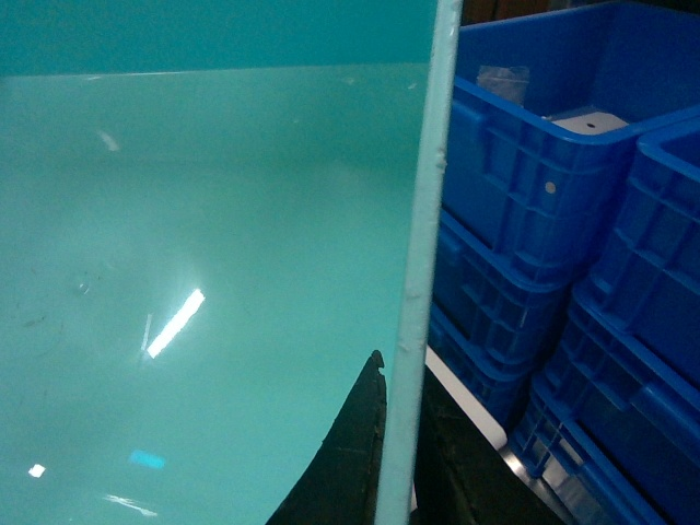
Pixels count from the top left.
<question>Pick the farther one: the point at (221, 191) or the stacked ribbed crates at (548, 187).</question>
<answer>the stacked ribbed crates at (548, 187)</answer>
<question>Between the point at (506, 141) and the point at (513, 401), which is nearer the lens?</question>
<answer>the point at (506, 141)</answer>
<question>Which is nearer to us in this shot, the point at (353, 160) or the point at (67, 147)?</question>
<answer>the point at (353, 160)</answer>
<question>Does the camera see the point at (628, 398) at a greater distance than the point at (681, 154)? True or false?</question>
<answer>true</answer>
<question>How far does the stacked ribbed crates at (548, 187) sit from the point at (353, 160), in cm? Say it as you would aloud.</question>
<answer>twenty-six centimetres</answer>
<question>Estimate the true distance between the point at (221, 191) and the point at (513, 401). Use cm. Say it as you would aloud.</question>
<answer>fifty-four centimetres</answer>
